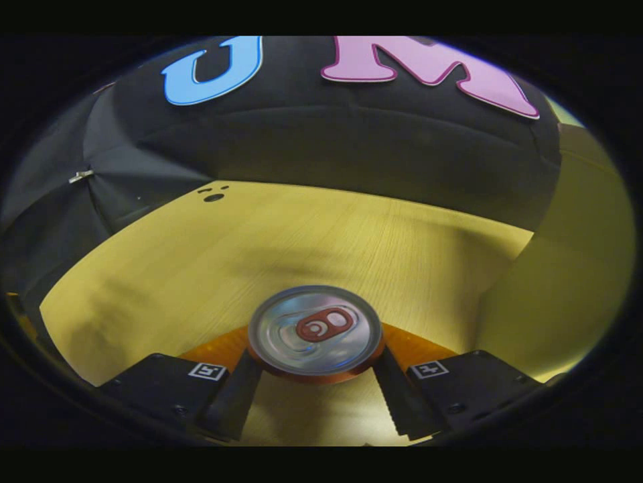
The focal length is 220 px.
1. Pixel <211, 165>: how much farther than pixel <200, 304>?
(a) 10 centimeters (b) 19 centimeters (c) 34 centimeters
(c)
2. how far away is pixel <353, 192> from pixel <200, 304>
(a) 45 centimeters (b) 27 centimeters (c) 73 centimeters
(a)
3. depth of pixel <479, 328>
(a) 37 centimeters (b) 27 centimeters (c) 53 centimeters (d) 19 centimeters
(d)
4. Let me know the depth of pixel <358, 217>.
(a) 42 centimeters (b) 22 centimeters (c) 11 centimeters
(a)
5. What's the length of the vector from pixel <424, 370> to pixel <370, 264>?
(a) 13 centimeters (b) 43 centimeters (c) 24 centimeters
(c)
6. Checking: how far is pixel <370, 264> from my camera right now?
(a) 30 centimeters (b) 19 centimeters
(a)
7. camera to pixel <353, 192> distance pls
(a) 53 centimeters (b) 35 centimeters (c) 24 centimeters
(a)
